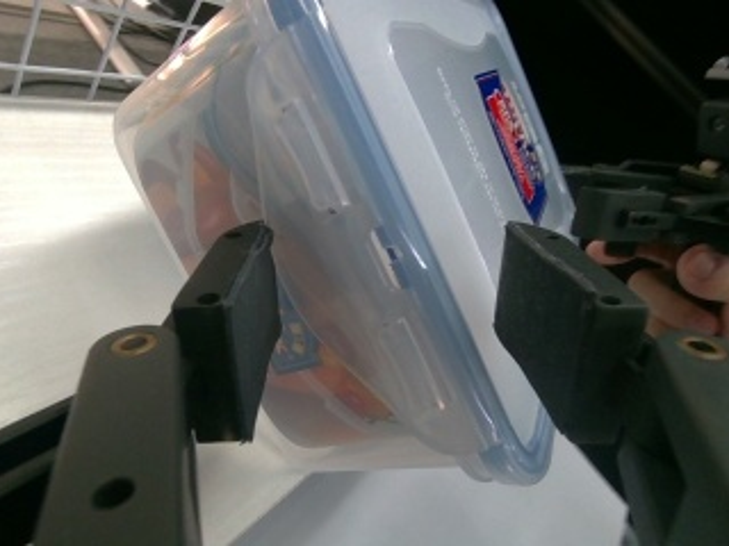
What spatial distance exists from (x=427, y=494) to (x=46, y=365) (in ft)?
1.04

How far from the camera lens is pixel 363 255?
0.12 metres

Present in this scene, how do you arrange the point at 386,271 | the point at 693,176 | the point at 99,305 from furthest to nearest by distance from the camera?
the point at 99,305 > the point at 693,176 > the point at 386,271

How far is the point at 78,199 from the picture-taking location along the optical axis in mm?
390

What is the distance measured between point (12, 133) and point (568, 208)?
0.42 meters

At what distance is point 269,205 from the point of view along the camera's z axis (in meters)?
0.14

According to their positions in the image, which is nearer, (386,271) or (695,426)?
(695,426)

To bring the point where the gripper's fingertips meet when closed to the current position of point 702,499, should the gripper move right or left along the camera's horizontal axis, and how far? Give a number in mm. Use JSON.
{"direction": "right", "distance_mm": 30}

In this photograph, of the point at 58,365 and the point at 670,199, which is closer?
the point at 670,199

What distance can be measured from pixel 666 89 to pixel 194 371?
45.45 inches

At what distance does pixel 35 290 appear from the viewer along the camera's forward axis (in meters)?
0.32

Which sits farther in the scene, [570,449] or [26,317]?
[570,449]

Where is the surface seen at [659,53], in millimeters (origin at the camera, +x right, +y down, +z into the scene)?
(583, -435, 981)

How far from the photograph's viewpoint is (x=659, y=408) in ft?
0.23

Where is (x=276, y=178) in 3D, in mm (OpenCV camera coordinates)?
(-22, -24, 126)

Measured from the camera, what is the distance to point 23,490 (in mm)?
63

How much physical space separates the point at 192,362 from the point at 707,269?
0.25 m

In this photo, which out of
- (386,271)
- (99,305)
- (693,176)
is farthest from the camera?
(99,305)

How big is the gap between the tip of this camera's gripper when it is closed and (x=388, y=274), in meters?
0.008

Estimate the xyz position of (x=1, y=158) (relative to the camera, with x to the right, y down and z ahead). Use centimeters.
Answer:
(-27.8, -8.8, 37.0)

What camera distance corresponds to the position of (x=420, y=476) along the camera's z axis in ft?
1.45

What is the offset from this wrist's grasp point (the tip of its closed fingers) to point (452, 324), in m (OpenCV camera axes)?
(0.014, 0.011, 0.010)

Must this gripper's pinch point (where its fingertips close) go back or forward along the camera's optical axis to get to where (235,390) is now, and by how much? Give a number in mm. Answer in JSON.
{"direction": "back", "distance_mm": 31}

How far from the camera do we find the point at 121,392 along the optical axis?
0.215ft

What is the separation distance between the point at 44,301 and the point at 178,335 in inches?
11.81

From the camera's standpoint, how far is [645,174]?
283mm
